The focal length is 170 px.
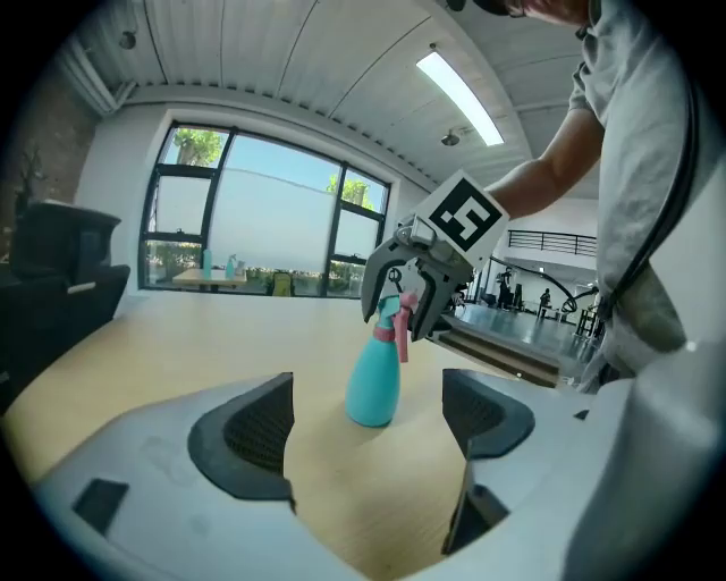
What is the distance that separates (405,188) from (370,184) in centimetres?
63.8

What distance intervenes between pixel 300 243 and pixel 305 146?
56.57 inches

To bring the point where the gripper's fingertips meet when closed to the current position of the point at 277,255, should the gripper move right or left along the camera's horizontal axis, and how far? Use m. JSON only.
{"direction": "left", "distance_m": 1.258}

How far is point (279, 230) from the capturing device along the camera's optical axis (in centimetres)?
216.3

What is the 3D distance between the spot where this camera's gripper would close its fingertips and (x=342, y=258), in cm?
272.8

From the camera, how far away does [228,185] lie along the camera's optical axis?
1.63 m

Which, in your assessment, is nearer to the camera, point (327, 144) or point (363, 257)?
point (327, 144)

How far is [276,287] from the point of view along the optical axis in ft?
6.65

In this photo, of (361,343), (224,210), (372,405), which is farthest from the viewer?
(224,210)

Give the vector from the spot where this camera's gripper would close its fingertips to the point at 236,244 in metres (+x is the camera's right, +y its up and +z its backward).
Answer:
(-1.705, 0.655, -1.781)

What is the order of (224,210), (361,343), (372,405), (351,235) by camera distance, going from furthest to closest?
(351,235) > (224,210) > (361,343) > (372,405)

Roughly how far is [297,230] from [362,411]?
99.14 inches

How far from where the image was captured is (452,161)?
219.7 cm

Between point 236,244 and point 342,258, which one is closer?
point 236,244

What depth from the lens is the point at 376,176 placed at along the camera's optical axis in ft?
8.81

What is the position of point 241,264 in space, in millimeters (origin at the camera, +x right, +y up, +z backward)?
(-1221, 249, -1447)

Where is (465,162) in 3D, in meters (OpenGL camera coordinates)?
(1.573, 2.028, -2.121)

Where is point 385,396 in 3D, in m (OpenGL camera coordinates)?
(0.028, -0.156, -0.228)

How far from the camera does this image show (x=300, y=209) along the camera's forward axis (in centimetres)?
223.9

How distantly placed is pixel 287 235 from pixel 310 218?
1.374 feet

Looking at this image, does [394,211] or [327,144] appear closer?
[327,144]

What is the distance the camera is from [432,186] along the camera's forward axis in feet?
9.97

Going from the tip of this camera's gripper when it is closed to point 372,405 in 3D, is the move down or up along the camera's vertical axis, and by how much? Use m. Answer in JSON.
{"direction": "down", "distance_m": 0.118}

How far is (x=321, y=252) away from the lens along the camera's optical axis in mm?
2570

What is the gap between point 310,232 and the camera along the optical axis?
7.875ft

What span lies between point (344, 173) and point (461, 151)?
1800 millimetres

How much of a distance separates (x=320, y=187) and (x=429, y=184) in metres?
2.12
